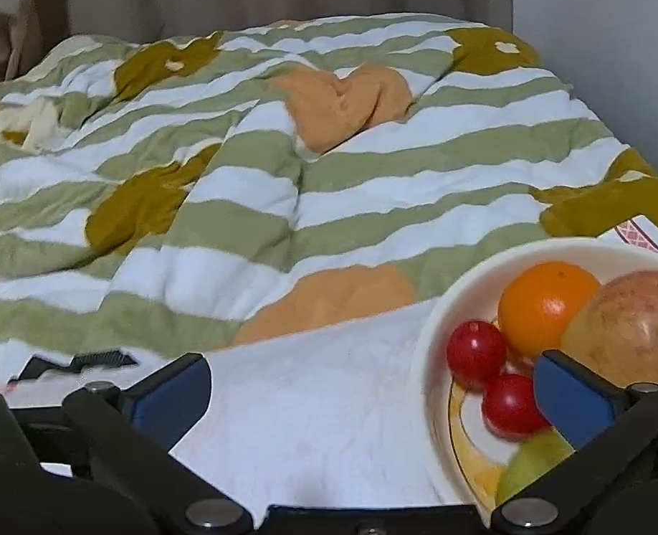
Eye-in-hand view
The z-distance from the camera to the spot at (531, 477) is 0.178 m.
Between the spot at (216, 145) and the spot at (7, 281), the object deeper in the scene is the spot at (216, 145).
Looking at the spot at (357, 434) and the spot at (428, 107), what sits nearer the lens is the spot at (357, 434).
As far as I can tell, the spot at (541, 444) is 0.187 m from the camera.
From the viewpoint of this photo, the spot at (510, 215) is 0.540 m away.
